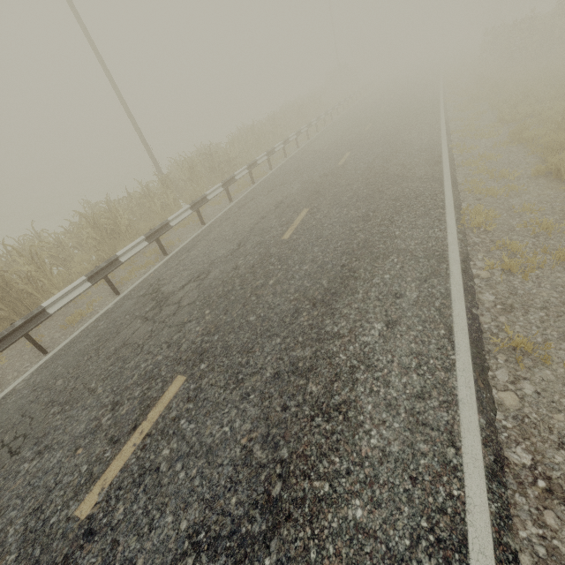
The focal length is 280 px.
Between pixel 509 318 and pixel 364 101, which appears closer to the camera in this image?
pixel 509 318

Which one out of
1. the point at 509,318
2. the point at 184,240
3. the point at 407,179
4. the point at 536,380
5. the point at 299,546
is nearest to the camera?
the point at 299,546

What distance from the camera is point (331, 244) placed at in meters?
6.30

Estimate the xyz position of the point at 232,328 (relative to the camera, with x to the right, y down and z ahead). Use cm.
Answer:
(-85, 79, 480)

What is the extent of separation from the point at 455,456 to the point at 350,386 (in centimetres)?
119

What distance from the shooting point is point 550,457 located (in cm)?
263

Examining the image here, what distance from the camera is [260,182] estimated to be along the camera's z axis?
12.5 metres

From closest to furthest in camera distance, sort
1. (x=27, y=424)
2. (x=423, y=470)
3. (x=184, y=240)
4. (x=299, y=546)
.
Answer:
(x=299, y=546)
(x=423, y=470)
(x=27, y=424)
(x=184, y=240)

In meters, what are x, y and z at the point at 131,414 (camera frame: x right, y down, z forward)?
(-2.07, 1.81, 3.88)

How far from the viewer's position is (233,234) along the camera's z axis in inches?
324

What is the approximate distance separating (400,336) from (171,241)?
7.98 m

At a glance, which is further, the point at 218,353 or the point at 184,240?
the point at 184,240

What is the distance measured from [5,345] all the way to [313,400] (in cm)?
589

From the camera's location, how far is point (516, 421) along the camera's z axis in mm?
2924

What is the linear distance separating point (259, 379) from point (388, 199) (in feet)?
19.7

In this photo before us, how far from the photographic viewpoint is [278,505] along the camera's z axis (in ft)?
8.71

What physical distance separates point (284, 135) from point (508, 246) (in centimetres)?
1841

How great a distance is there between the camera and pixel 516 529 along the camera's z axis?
2291 mm

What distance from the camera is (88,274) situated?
659cm

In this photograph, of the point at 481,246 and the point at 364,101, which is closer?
the point at 481,246

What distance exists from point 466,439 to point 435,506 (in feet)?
2.35

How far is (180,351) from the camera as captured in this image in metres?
4.66

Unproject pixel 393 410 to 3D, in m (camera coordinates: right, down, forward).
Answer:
(1.23, 1.42, 3.12)
